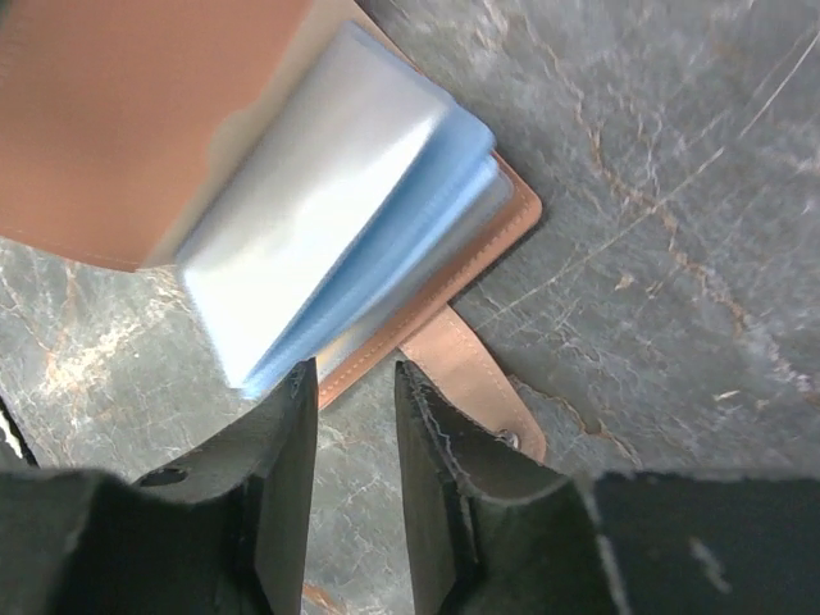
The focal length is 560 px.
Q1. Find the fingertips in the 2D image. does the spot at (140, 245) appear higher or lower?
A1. higher

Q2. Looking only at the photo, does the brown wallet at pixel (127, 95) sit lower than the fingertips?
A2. no

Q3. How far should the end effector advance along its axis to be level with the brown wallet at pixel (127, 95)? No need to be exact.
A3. roughly 4 cm

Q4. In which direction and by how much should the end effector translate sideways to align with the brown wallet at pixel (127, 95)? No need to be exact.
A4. left by 5 cm

